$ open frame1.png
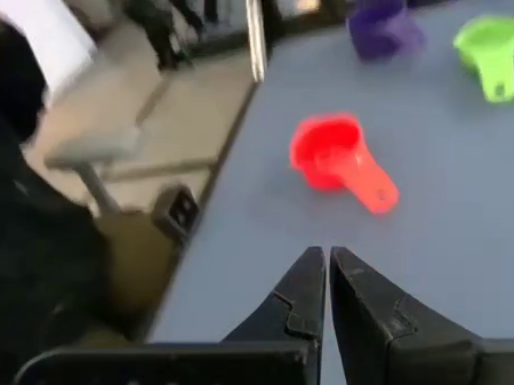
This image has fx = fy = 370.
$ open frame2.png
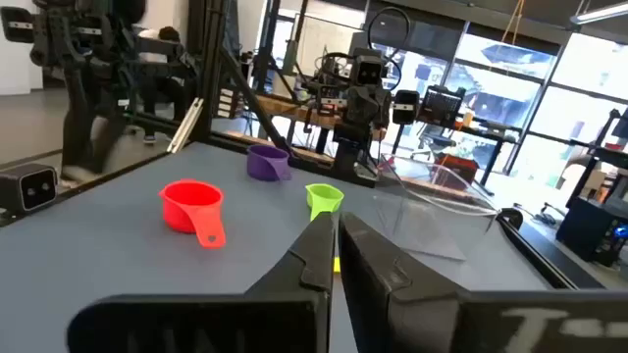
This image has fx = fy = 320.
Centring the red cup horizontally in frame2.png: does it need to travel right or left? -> right
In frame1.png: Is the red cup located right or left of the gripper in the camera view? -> right
